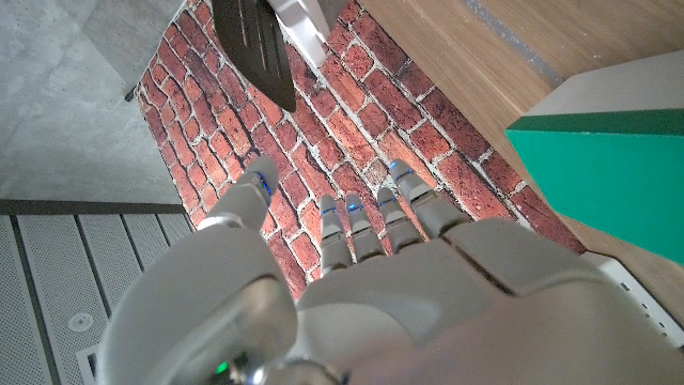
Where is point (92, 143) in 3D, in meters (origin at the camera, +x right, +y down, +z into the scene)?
(-1.126, -0.236, 1.091)

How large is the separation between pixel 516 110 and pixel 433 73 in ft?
0.75

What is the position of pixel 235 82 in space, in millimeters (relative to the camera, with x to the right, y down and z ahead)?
(-355, -377, 834)

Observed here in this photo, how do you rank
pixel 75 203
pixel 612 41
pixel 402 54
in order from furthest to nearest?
pixel 75 203
pixel 402 54
pixel 612 41

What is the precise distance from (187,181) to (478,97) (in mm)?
918

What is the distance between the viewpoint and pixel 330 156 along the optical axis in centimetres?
67.1

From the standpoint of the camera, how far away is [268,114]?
75.9 centimetres

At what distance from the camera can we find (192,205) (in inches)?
33.37

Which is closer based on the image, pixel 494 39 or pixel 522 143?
pixel 522 143

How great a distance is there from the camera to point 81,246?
1.19 m

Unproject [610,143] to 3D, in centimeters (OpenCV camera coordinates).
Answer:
(19.2, -3.6, 16.6)

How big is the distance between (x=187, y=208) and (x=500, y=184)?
96.4 centimetres

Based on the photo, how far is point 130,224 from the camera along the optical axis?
1.45 m

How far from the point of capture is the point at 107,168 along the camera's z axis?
4.056 ft

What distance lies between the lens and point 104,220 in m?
1.35

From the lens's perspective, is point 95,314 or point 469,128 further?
point 95,314

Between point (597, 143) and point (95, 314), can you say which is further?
point (95, 314)

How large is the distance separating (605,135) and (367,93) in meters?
0.55

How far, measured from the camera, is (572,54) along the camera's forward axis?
0.24m

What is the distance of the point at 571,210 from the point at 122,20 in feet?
4.35

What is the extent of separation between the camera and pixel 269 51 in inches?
7.59

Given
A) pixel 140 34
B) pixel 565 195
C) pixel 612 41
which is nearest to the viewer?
pixel 612 41

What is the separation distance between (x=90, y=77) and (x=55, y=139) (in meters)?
0.31
